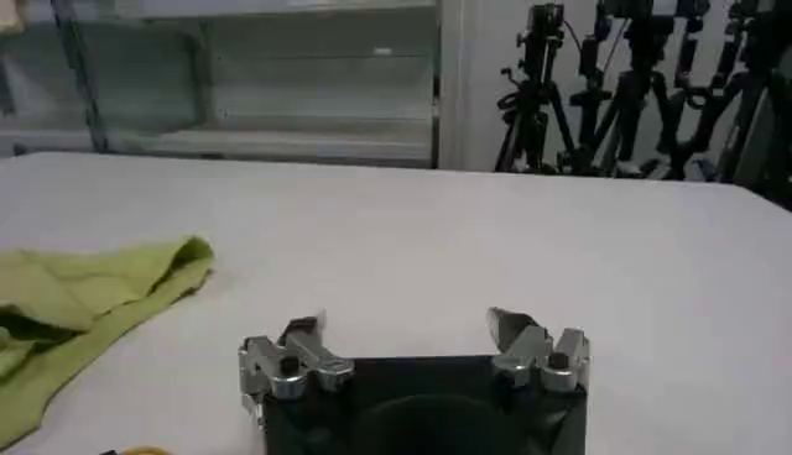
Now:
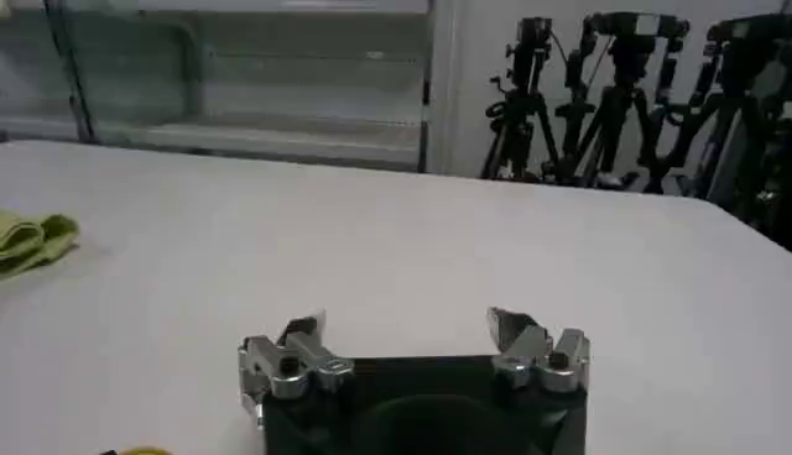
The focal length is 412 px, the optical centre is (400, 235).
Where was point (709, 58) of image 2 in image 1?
[731, 37]
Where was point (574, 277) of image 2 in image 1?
[602, 272]
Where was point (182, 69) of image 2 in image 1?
[192, 76]
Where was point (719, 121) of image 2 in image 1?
[744, 102]
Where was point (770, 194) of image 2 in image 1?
out of view
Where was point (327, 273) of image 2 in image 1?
[341, 277]
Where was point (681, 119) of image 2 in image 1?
[702, 102]
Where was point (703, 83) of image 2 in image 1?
[725, 63]
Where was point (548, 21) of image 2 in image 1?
[560, 7]
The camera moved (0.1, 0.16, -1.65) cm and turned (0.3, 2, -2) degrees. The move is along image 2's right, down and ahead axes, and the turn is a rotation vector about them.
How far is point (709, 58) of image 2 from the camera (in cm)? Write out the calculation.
Same point in image 1: (731, 37)
Lens distortion: small
With the camera's turn undone = (731, 37) rotated by (-0.3, -2, 2) degrees = (714, 56)
Shift in x = 714 − 709 = 5 px, too small to triangulate
Depth by eye ≈ 118.0 cm
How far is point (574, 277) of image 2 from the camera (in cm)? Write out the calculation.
Same point in image 1: (602, 272)
Lens distortion: small
With the camera's turn undone = (602, 272) rotated by (-0.3, -2, 2) degrees = (583, 280)
Shift in x = 583 − 574 = 9 px, too small to triangulate
Depth by eye ≈ 36.3 cm
